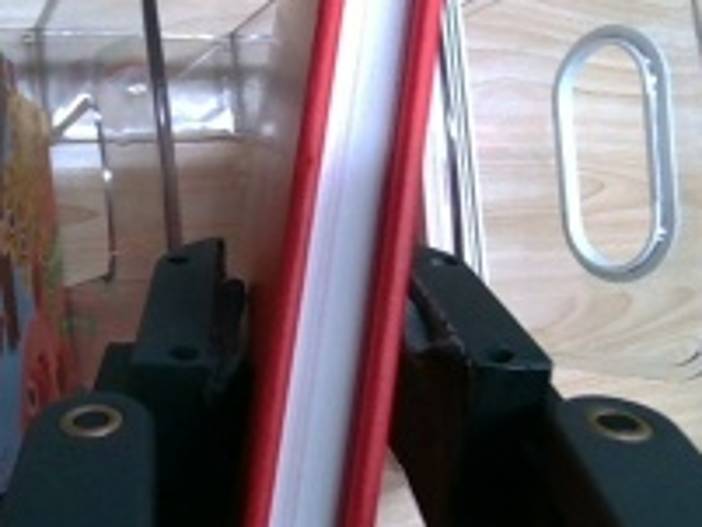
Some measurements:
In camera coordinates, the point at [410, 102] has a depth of 8 cm.
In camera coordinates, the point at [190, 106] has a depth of 31 cm.
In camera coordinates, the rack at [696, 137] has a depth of 24 cm.
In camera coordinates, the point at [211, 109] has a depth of 31 cm.
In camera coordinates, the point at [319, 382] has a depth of 8 cm.
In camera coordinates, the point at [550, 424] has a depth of 8 cm.
